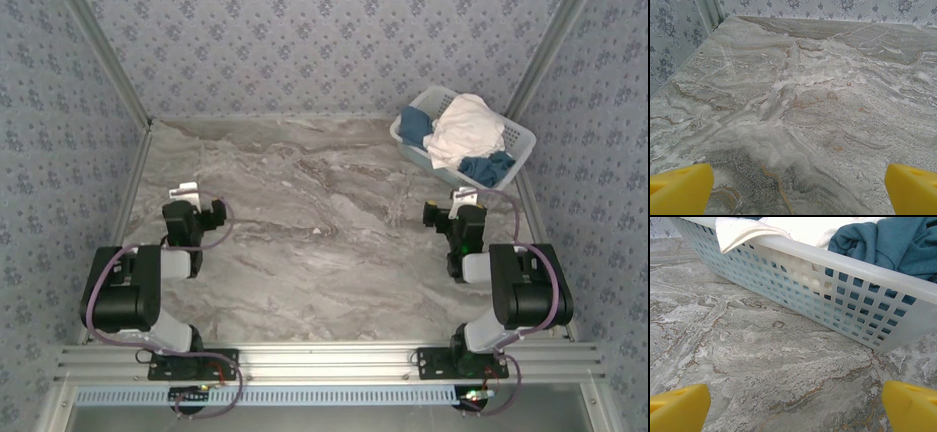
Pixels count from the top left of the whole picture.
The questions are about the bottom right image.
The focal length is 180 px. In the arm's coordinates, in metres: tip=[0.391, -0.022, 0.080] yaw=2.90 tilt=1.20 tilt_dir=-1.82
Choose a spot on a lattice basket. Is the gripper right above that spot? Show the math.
Lattice basket: at (784, 283)
Going straight down, the gripper lands at: (795, 422)
Gap right in the image ≈ -0.009 m
Gap up in the image ≈ 0.106 m
Image right, in the arm's axes = (cos(yaw), sin(yaw)) = (cos(2.90), sin(2.90)) = (-0.971, 0.239)
Image up, in the arm's axes = (-sin(yaw), cos(yaw)) = (-0.239, -0.971)
Move = gap right × image right + gap up × image up = -0.009 × (-0.971, 0.239) + 0.106 × (-0.239, -0.971) = (-0.017, -0.105) m
Target = tip + move = (0.391, -0.022) + (-0.017, -0.105) = (0.374, -0.127) m
Length of the move = √((-0.017)² + (-0.105)²) = 0.106 m
Lined up (within 0.02 m)? 0.106 ≥ 0.02, so no
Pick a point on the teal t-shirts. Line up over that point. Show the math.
Teal t-shirts: at (883, 244)
Going straight down, the gripper lands at: (795, 422)
Gap right in the image ≈ 0.064 m
Gap up in the image ≈ 0.089 m
Image right, in the arm's axes = (cos(yaw), sin(yaw)) = (cos(2.90), sin(2.90)) = (-0.971, 0.239)
Image up, in the arm's axes = (-sin(yaw), cos(yaw)) = (-0.239, -0.971)
Move = gap right × image right + gap up × image up = 0.064 × (-0.971, 0.239) + 0.089 × (-0.239, -0.971) = (-0.083, -0.071) m
Target = tip + move = (0.391, -0.022) + (-0.083, -0.071) = (0.308, -0.093) m
Length of the move = √((-0.083)² + (-0.071)²) = 0.109 m
Lined up before moving (within 0.02 m)? 0.109 ≥ 0.02, so no
